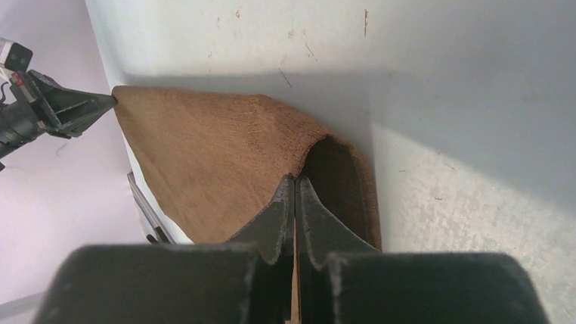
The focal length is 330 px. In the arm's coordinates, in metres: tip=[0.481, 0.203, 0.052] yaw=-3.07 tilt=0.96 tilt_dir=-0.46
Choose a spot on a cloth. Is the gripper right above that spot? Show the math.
Cloth: pixel (211, 157)
Going straight down, the gripper lands at: (342, 158)
Gap right in the image ≈ -0.145 m
Gap up in the image ≈ -0.060 m
Image right, in the arm's axes = (cos(yaw), sin(yaw)) = (cos(-3.07), sin(-3.07)) = (-0.997, -0.072)
Image up, in the arm's axes = (-sin(yaw), cos(yaw)) = (0.072, -0.997)
Move = gap right × image right + gap up × image up = -0.145 × (-0.997, -0.072) + (-0.060) × (0.072, -0.997) = (0.140, 0.070) m
Goal = tip + move = (0.481, 0.203) + (0.140, 0.070) = (0.621, 0.273) m
Length of the move = √(0.140² + 0.070²) = 0.157 m
Lined up (within 0.02 m)? 0.157 ≥ 0.02, so no
